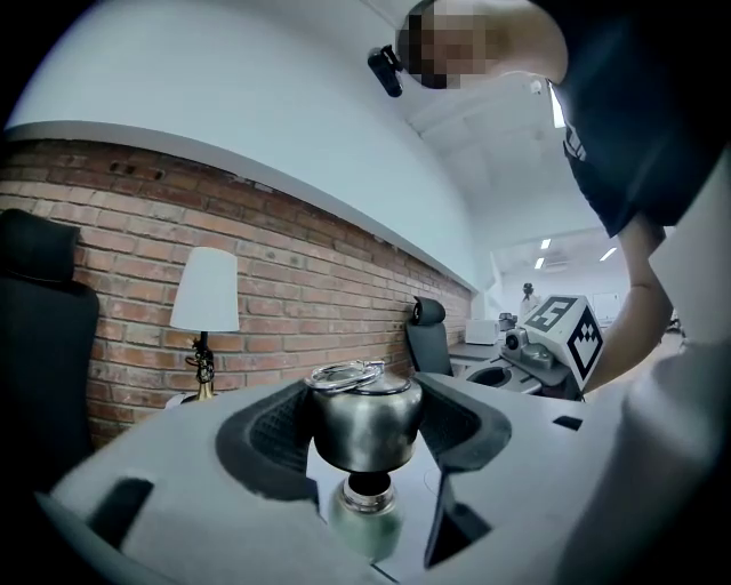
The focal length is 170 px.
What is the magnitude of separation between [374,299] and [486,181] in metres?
2.63

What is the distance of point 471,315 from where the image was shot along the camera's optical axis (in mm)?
2151

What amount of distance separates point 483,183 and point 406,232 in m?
2.33

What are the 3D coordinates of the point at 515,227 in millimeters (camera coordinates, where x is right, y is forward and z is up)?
(2119, 1918, 931)

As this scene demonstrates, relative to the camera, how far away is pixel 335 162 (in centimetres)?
58.2

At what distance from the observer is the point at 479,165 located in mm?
1731

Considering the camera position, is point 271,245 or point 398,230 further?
point 398,230

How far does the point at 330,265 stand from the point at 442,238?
3.177 ft

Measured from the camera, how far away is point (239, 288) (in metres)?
0.45

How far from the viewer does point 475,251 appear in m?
2.13

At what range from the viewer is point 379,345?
852 millimetres

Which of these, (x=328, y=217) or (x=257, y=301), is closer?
(x=257, y=301)

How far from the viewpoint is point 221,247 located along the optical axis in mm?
420

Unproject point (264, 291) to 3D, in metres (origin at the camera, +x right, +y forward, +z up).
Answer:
(-0.333, 0.509, 0.003)

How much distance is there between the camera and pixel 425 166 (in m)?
1.24

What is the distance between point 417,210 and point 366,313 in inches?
28.40

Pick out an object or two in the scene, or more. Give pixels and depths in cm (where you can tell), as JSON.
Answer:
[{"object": "bottle", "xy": [369, 521]}, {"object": "lid", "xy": [363, 419], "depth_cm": 6.5}]

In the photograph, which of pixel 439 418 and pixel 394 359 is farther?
pixel 394 359
